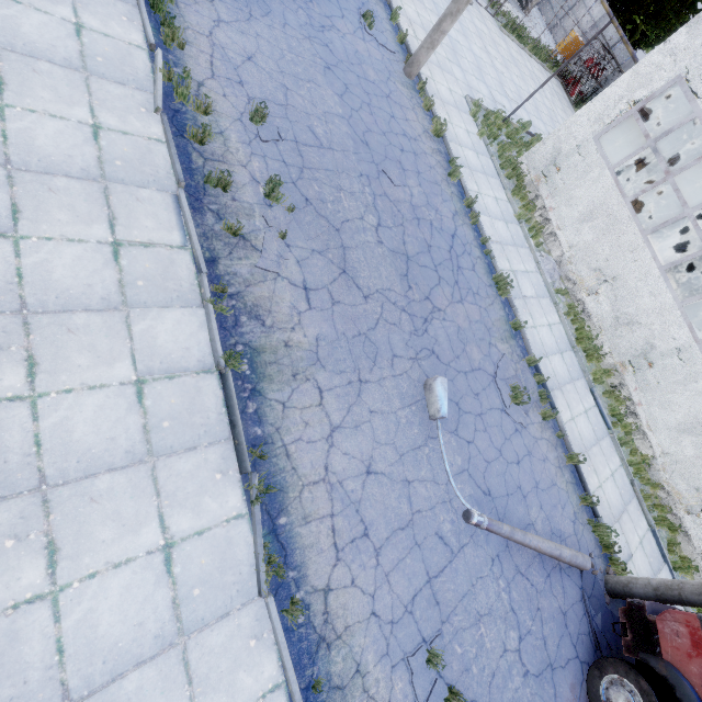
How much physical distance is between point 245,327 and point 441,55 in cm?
1579

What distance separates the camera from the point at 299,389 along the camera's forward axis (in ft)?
18.8

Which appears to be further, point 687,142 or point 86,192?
point 687,142

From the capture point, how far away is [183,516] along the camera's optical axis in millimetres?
4281

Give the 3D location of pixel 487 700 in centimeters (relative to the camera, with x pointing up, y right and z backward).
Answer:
(-578, 226, -581)

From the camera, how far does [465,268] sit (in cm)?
998

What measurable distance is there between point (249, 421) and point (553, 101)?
97.7ft

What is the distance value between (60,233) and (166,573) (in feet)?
14.5

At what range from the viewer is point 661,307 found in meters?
11.7

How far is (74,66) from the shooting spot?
5379 mm

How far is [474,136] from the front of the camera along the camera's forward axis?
13.6m

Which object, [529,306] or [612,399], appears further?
[612,399]

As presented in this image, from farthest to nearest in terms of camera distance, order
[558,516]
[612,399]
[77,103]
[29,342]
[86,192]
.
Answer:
[612,399] > [558,516] > [77,103] > [86,192] > [29,342]

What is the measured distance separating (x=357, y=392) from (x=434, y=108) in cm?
1107

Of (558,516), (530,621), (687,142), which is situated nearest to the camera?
(530,621)

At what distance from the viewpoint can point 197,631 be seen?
157 inches

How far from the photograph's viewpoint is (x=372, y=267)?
774cm

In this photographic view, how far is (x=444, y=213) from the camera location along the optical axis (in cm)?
1034

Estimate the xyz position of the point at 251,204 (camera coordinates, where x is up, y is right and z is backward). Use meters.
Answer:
(2.68, -1.82, -6.43)

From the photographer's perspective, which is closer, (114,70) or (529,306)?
(114,70)

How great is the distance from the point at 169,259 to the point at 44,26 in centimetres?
405

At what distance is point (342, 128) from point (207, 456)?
8.32 m

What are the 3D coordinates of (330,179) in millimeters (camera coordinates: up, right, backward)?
(3876, -458, -7926)
